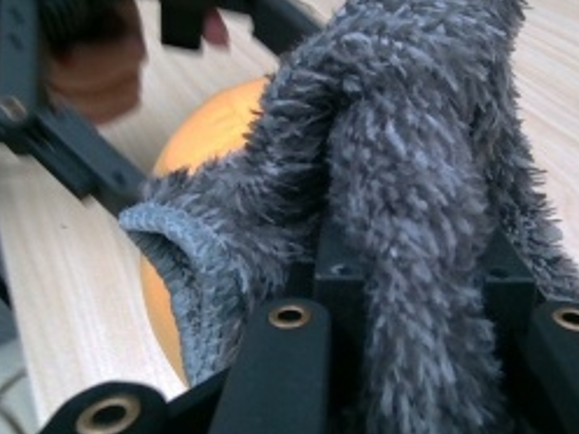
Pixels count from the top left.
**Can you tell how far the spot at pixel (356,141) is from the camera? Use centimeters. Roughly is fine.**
~8 cm

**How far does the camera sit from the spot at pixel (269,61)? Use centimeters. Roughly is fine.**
~38 cm

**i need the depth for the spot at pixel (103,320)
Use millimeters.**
~245 mm

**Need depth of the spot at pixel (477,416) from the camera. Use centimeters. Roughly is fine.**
~7 cm

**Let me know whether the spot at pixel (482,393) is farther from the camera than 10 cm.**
no

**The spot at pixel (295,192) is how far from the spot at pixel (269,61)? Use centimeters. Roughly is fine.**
~31 cm

